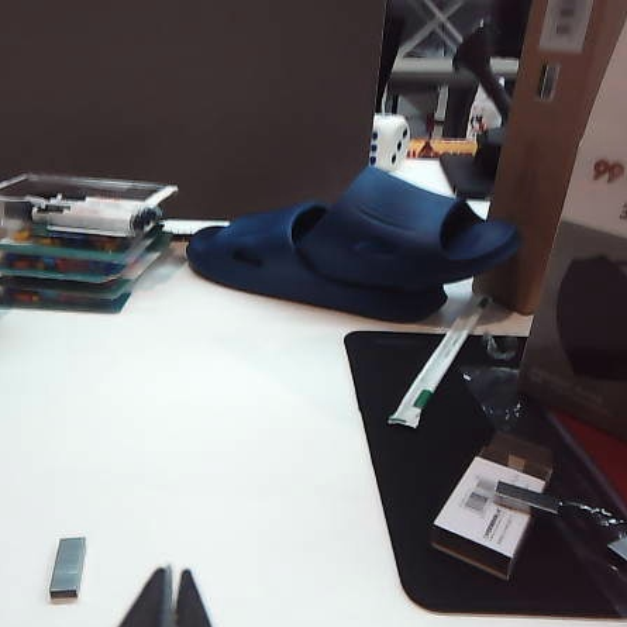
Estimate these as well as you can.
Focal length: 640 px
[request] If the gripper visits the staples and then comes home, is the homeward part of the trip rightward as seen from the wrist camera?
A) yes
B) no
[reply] A
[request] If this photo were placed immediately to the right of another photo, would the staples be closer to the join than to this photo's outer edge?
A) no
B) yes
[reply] B
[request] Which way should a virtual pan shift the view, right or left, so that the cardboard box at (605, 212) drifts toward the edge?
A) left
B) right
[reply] A
